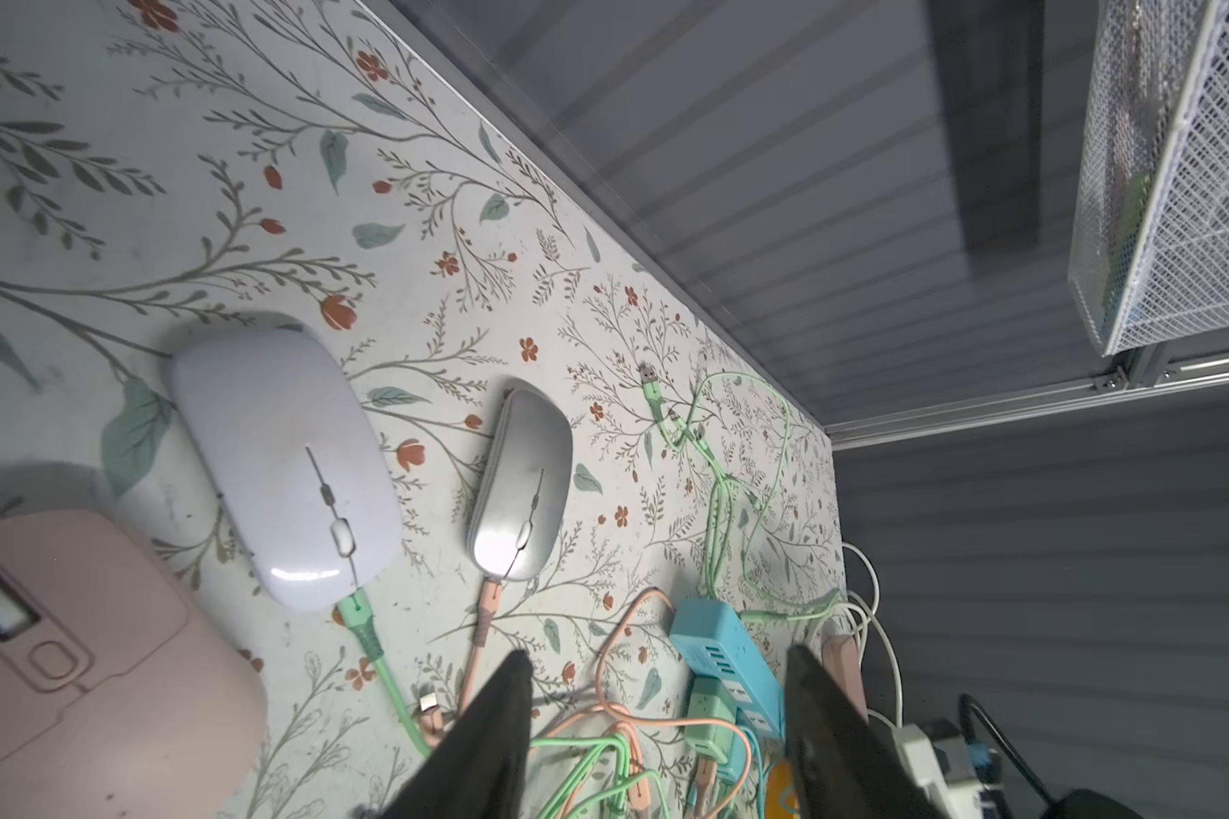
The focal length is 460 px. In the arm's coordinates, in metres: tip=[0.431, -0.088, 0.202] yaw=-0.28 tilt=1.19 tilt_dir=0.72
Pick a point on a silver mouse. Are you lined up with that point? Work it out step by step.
Silver mouse: pixel (521, 481)
Going straight down, the gripper lands at: (311, 649)
Gap right in the image ≈ 0.076 m
Gap up in the image ≈ 0.081 m
Image right, in the arm's axes = (cos(yaw), sin(yaw)) = (cos(-0.28), sin(-0.28)) = (0.961, -0.276)
Image up, in the arm's axes = (-sin(yaw), cos(yaw)) = (0.276, 0.961)
Move = gap right × image right + gap up × image up = 0.076 × (0.961, -0.276) + 0.081 × (0.276, 0.961) = (0.095, 0.057) m
New position = tip + move = (0.431, -0.088) + (0.095, 0.057) = (0.526, -0.031) m
Length of the move = √(0.095² + 0.057²) = 0.111 m
Lined up (within 0.02 m)? 0.111 ≥ 0.02, so no
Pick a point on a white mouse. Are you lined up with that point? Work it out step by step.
White mouse: pixel (283, 461)
Going straight down, the gripper lands at: (311, 649)
Gap right in the image ≈ -0.037 m
Gap up in the image ≈ 0.063 m
Image right, in the arm's axes = (cos(yaw), sin(yaw)) = (cos(-0.28), sin(-0.28)) = (0.961, -0.276)
Image up, in the arm's axes = (-sin(yaw), cos(yaw)) = (0.276, 0.961)
Move = gap right × image right + gap up × image up = -0.037 × (0.961, -0.276) + 0.063 × (0.276, 0.961) = (-0.018, 0.071) m
New position = tip + move = (0.431, -0.088) + (-0.018, 0.071) = (0.413, -0.017) m
Length of the move = √((-0.018)² + 0.071²) = 0.073 m
Lined up (within 0.02 m)? 0.073 ≥ 0.02, so no
